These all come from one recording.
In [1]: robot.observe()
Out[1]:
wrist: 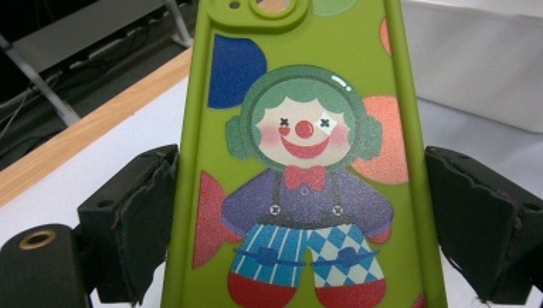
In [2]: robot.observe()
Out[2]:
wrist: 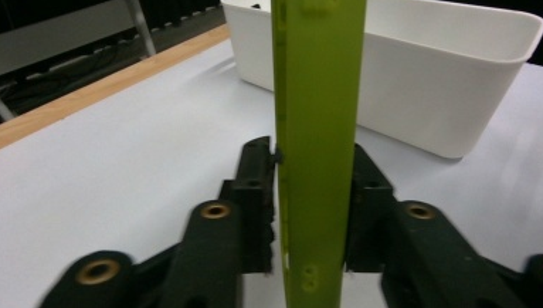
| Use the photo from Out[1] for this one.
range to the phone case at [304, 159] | 8.7 cm |
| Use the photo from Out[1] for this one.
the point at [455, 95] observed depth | 26.5 cm |
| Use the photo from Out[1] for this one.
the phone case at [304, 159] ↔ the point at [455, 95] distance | 23.9 cm |
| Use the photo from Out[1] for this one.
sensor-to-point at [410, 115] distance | 9.0 cm |
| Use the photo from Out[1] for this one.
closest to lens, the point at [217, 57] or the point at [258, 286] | the point at [258, 286] |
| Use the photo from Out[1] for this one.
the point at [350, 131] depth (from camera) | 9.0 cm |
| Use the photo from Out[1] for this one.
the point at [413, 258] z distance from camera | 8.1 cm |
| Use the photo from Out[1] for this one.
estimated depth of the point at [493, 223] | 6.4 cm |
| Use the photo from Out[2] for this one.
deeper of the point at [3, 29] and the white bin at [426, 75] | the point at [3, 29] |
